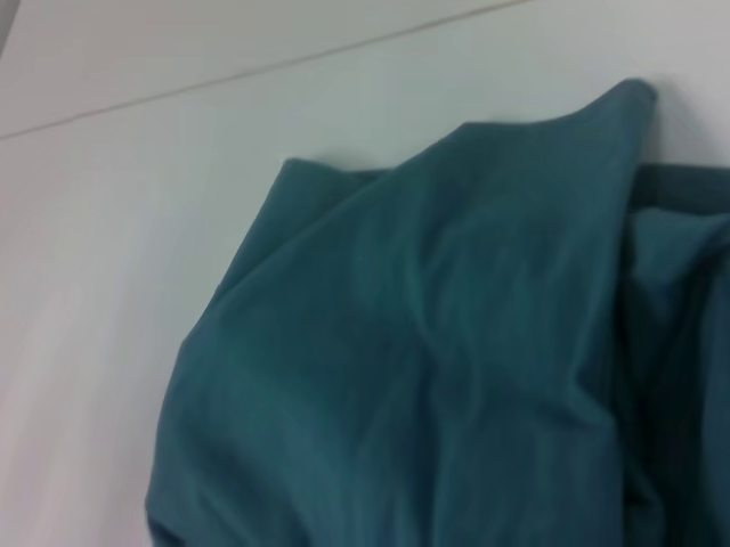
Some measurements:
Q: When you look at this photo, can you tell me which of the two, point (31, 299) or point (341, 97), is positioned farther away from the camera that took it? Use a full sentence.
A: Of the two, point (31, 299) and point (341, 97), the farther is point (31, 299).
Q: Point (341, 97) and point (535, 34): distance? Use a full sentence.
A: The segment joining point (341, 97) and point (535, 34) has a length of 118 millimetres.
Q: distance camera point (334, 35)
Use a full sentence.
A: From where the picture was taken, point (334, 35) is about 425 millimetres away.
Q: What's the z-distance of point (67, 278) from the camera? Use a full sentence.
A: From the lens, point (67, 278) is about 513 millimetres away.
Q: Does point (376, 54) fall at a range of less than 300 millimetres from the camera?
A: No.
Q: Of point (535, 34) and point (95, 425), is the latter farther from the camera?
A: Yes.
